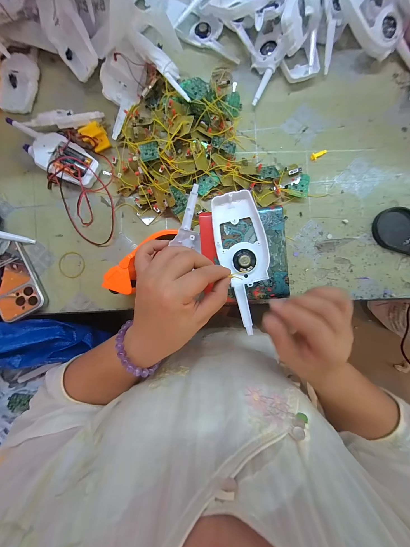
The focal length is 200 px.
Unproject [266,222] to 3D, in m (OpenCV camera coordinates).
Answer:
(0.077, -0.064, 0.252)

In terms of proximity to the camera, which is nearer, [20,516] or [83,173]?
[20,516]

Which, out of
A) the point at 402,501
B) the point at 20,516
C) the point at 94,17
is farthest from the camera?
the point at 94,17

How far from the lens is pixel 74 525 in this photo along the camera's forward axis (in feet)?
0.44

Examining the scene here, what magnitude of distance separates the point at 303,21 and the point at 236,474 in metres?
0.57

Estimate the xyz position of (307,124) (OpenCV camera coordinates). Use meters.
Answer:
(0.174, -0.252, 0.340)

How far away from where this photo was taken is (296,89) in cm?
33.9

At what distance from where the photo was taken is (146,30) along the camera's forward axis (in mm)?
354

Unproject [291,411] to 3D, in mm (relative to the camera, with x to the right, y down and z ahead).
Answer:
(90, 143, 207)

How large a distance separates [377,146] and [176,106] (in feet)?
1.11

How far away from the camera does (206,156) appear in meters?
0.34

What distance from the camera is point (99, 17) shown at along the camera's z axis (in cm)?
31.5

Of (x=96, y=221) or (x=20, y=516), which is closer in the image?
(x=20, y=516)

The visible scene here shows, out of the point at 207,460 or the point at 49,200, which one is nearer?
the point at 207,460

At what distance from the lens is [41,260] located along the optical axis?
0.37m

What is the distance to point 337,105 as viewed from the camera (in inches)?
13.27

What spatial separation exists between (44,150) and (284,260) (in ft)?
1.36

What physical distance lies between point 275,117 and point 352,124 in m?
0.13

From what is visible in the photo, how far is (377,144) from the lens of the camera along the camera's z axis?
326 mm

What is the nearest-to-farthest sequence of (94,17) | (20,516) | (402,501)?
(20,516), (402,501), (94,17)

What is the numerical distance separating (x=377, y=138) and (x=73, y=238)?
548mm

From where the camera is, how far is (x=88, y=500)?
0.15 metres

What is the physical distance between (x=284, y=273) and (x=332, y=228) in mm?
160
